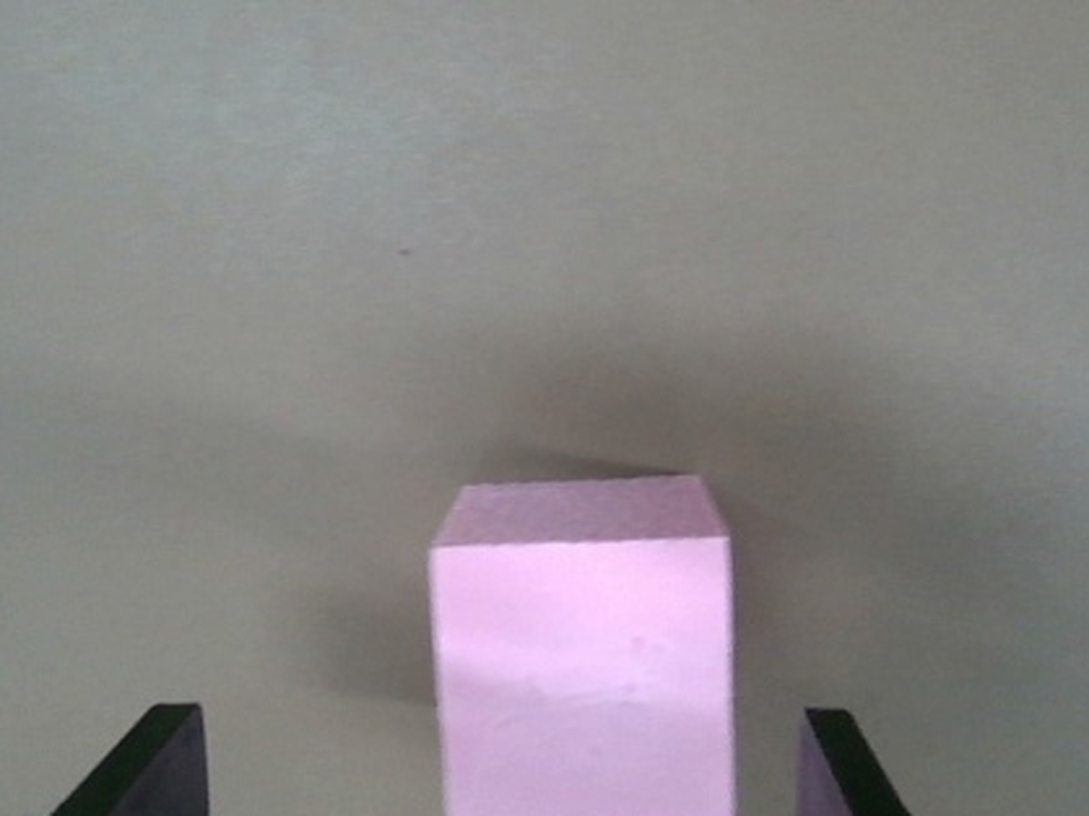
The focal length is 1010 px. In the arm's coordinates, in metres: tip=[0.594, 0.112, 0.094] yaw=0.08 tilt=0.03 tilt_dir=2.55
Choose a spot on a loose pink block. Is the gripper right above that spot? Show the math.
Loose pink block: at (583, 658)
Going straight down, the gripper lands at: (519, 676)
Gap right in the picture ≈ 0.012 m
Gap up in the picture ≈ 0.004 m
Picture right, in the arm's axes = (cos(yaw), sin(yaw)) = (cos(0.08), sin(0.08)) = (0.997, 0.080)
Picture up, in the arm's axes = (-sin(yaw), cos(yaw)) = (-0.080, 0.997)
Move = gap right × picture right + gap up × picture up = 0.012 × (0.997, 0.080) + 0.004 × (-0.080, 0.997) = (0.012, 0.005) m
Target = tip + move = (0.594, 0.112) + (0.012, 0.005) = (0.606, 0.117) m
Length of the move = √(0.012² + 0.005²) = 0.013 m
Lined up (within 0.02 m)? 0.013 < 0.02, so yes
